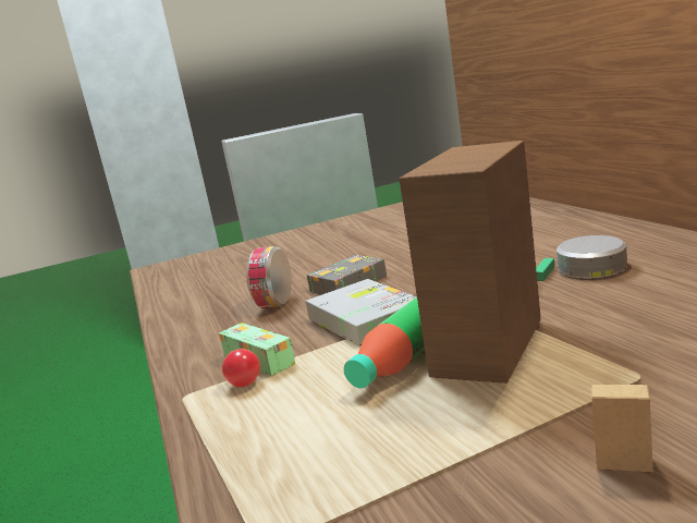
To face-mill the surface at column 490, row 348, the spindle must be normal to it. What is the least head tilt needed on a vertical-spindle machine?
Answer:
90 degrees
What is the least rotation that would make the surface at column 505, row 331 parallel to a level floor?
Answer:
89 degrees
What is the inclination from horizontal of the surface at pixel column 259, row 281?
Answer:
78 degrees
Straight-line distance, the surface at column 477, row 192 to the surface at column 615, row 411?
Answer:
0.21 metres
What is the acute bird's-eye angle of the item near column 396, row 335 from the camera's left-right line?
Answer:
55 degrees
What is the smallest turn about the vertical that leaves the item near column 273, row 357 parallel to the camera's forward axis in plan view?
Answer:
40 degrees
